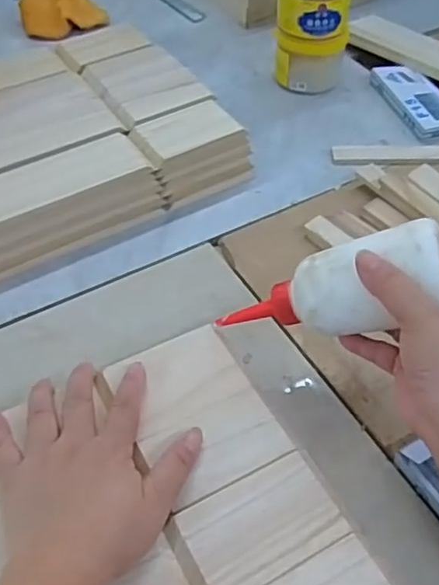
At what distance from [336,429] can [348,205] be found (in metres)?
0.23

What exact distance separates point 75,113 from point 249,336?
11.22 inches

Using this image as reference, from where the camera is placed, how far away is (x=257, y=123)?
0.68 m

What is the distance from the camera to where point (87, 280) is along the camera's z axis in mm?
534

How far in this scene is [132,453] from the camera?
36.5cm

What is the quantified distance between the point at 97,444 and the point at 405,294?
0.640 feet

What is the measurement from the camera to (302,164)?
63.4cm

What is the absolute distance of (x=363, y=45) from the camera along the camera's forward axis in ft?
2.56

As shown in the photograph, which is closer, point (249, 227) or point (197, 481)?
point (197, 481)

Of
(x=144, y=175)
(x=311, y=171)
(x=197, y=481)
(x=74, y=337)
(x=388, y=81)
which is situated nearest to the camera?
(x=197, y=481)

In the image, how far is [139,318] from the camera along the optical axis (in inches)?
20.14

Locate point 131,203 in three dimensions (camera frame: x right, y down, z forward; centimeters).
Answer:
(-7.9, -8.1, 56.2)

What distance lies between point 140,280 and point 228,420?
0.578 ft

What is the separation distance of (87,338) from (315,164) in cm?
29.7

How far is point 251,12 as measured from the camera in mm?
819

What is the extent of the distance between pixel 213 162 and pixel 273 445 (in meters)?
0.30

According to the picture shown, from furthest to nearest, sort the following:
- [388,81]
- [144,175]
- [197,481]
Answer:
1. [388,81]
2. [144,175]
3. [197,481]

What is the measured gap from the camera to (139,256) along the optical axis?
55.4cm

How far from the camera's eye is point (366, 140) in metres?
0.67

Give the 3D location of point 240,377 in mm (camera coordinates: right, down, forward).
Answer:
(14, 57, 417)

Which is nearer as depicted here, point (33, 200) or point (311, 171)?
point (33, 200)

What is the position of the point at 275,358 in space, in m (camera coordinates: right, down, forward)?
(0.043, 0.051, 0.476)

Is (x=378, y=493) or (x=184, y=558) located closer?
(x=184, y=558)
